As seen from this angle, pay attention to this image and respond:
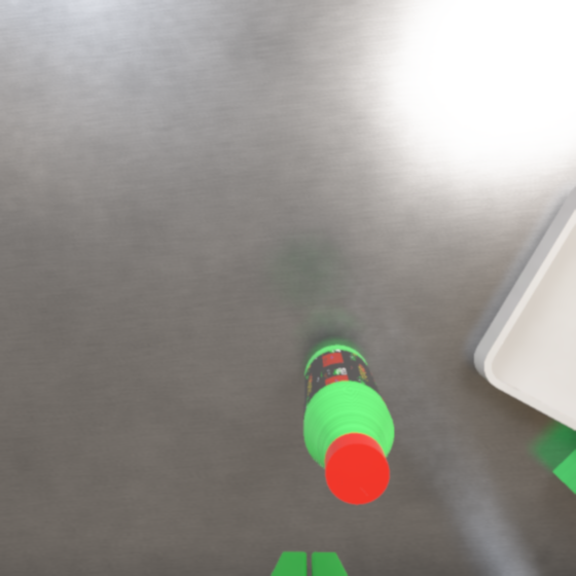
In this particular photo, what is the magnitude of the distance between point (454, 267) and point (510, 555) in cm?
24.0

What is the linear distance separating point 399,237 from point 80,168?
0.250 m

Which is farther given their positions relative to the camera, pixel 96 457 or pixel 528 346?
pixel 96 457

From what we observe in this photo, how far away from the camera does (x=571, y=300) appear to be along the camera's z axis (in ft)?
1.244

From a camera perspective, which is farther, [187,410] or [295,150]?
[187,410]

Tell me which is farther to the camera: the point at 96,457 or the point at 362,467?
the point at 96,457

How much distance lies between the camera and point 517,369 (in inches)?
15.21

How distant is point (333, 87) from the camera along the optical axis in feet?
1.220

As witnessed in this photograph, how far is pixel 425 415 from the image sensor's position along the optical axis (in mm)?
396

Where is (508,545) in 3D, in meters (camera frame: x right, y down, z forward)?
(0.178, 0.208, 0.405)

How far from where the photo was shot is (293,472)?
0.405 metres

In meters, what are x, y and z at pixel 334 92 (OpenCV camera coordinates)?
(0.035, -0.145, 0.372)

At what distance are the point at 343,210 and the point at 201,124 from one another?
0.125 m

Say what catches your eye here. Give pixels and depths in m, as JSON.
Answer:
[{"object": "bottle", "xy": [347, 424], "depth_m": 0.258}]

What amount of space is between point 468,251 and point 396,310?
70 millimetres

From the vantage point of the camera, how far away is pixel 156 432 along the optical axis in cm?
40.6

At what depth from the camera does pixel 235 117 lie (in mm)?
377

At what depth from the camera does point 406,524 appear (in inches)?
16.01
